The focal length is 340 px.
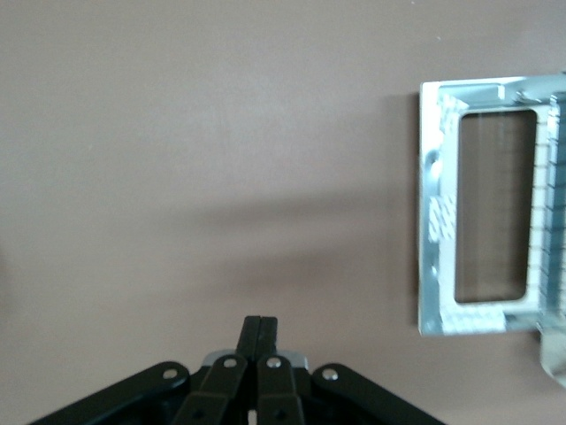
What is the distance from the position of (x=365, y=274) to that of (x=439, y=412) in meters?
0.23

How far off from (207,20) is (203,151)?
0.14 m

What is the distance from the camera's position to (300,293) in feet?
1.41

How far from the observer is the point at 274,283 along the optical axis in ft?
1.40

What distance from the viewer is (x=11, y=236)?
0.40m

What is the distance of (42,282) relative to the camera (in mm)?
414

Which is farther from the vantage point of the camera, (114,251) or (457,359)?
(457,359)

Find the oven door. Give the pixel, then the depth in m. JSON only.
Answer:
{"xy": [435, 213], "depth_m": 0.386}

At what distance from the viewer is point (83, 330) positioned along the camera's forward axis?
0.42 m

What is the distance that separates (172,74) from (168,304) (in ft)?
0.90

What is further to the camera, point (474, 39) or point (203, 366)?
point (474, 39)

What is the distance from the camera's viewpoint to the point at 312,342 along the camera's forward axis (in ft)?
1.45

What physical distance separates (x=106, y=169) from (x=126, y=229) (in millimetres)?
74

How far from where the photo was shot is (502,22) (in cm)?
39.0

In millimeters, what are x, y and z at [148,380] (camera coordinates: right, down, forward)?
(-40, 48, 97)

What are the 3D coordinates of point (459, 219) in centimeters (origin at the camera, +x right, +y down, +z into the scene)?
(21.6, 0.7, 42.6)

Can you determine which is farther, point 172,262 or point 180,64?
point 172,262

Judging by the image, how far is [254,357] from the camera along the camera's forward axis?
0.380 ft
